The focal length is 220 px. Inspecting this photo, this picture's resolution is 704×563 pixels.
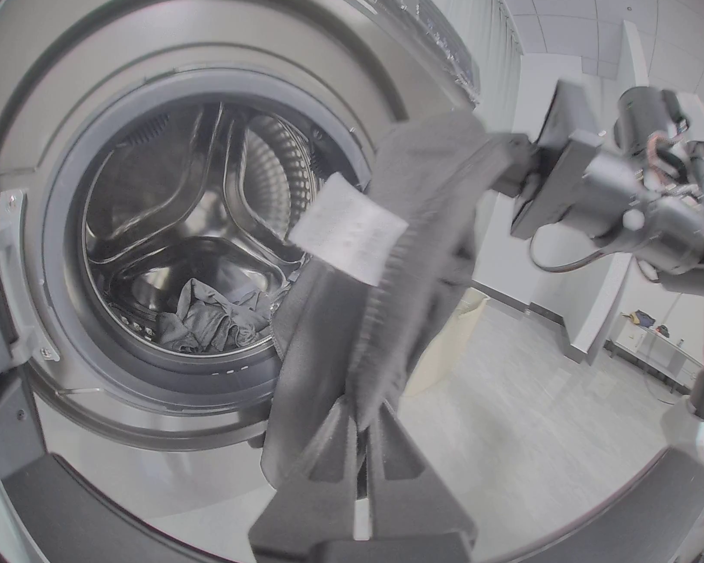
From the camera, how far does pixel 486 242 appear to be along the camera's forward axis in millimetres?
1973

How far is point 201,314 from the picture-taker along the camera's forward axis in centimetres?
30.7

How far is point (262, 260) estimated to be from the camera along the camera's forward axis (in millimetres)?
495

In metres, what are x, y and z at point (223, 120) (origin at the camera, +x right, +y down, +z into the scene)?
(-0.239, -0.296, 0.323)

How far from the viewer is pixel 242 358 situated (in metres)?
0.290

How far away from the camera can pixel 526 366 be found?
3.284 ft

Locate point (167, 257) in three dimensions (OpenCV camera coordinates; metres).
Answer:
(-0.355, -0.044, 0.358)

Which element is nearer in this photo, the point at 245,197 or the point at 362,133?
the point at 362,133

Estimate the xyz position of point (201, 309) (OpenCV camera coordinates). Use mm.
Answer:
(-236, 45, 313)

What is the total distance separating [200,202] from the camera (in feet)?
1.136

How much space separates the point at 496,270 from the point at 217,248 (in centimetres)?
231.6

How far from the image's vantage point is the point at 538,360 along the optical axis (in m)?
1.072

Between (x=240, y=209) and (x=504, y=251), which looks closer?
(x=240, y=209)

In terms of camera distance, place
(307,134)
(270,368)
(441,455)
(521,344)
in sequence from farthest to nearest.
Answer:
1. (521,344)
2. (441,455)
3. (270,368)
4. (307,134)

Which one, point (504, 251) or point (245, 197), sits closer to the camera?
point (245, 197)

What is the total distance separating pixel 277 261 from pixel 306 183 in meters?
0.195

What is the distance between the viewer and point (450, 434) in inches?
22.49

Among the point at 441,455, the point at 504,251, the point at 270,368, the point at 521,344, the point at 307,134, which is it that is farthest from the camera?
the point at 504,251

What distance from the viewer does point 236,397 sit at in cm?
23.0

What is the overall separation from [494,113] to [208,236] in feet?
6.591

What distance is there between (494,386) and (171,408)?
1.084 m

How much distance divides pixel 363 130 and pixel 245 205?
0.304m

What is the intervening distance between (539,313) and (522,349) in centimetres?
117.5
